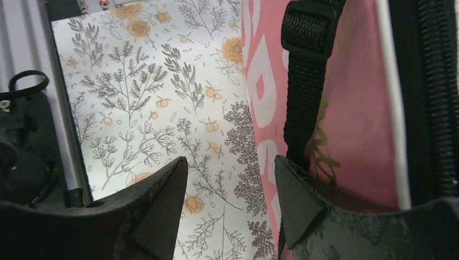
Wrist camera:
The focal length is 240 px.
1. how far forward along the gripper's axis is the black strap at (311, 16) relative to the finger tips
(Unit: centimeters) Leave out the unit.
1.1
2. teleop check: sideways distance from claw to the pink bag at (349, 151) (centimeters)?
4.9 right
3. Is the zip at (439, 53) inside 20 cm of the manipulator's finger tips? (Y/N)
Y
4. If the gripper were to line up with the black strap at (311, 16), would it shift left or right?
right
